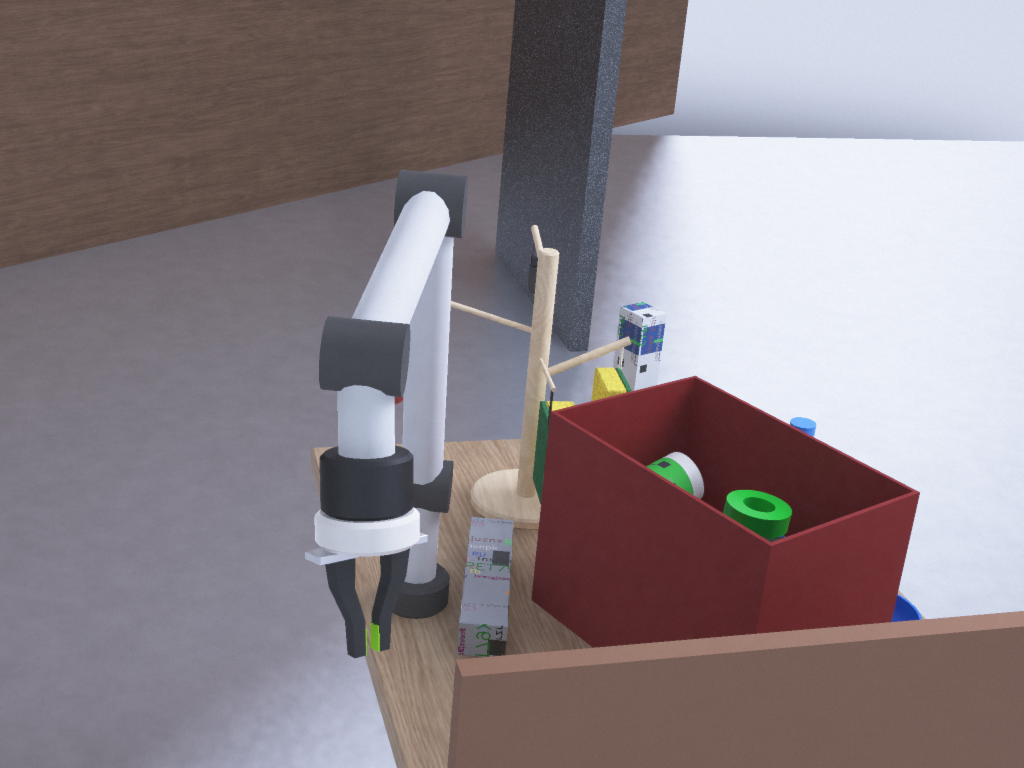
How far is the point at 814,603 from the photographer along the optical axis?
4.126 feet

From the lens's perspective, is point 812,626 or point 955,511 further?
point 955,511

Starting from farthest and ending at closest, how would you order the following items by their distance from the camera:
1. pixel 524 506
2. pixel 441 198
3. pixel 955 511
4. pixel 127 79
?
pixel 127 79 > pixel 955 511 > pixel 524 506 > pixel 441 198

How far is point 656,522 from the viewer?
1.30 m

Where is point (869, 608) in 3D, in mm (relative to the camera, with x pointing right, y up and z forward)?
(336, -211, 1320)

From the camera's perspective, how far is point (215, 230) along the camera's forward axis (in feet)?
14.92

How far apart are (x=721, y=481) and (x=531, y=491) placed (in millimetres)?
256

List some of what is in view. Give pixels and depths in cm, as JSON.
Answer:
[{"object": "box", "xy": [486, 588], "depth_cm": 142.6}]

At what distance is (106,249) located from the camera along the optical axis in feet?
14.09

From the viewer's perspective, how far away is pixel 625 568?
134.6 centimetres

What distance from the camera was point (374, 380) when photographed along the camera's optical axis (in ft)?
3.23

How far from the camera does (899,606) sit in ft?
4.88

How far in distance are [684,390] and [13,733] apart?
4.279ft

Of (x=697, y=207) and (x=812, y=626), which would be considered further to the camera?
(x=697, y=207)

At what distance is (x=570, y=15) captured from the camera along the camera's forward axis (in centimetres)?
373.1

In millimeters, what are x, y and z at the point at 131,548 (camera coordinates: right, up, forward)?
(-738, -319, 2725)

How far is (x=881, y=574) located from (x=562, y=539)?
31.4 centimetres

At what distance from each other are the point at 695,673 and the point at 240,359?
2742 mm
